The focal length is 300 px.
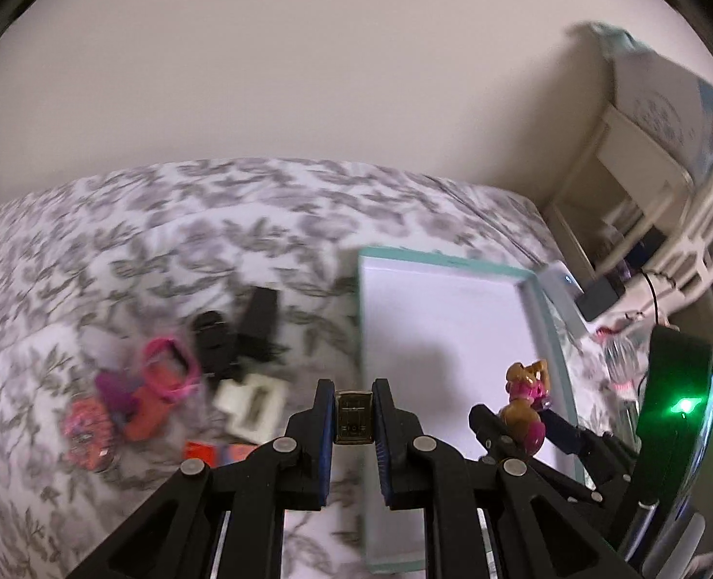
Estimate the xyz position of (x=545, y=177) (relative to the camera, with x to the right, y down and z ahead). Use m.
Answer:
(0.390, -0.239, 0.497)

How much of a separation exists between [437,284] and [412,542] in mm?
260

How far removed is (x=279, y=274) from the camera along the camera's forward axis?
0.298m

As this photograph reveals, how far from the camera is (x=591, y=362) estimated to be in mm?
308

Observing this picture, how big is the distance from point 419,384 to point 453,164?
39.6 centimetres

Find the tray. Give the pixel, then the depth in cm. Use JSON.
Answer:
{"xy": [448, 265], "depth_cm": 32.3}

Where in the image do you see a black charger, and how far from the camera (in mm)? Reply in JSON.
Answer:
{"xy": [261, 320], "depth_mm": 224}

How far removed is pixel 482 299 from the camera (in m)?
0.325

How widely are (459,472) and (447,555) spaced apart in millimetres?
26

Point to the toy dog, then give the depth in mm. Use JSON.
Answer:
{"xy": [525, 405], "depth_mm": 157}

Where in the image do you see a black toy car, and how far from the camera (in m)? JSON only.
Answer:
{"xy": [213, 340], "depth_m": 0.222}

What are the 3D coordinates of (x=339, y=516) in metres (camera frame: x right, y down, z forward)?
(-0.012, 0.173, 0.180)

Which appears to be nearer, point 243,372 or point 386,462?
point 386,462

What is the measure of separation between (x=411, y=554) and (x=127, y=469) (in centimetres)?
24.7

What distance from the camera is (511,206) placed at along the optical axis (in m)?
0.470

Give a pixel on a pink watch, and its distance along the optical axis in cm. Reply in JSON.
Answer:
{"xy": [169, 369], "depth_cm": 21.8}

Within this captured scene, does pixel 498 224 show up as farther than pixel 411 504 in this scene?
Yes

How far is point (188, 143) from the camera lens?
15.15 inches

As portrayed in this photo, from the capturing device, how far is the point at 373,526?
0.176 metres

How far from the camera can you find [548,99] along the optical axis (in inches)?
14.37

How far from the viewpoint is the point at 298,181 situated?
1.283 ft

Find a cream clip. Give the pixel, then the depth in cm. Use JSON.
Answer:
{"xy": [251, 405], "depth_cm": 19.9}
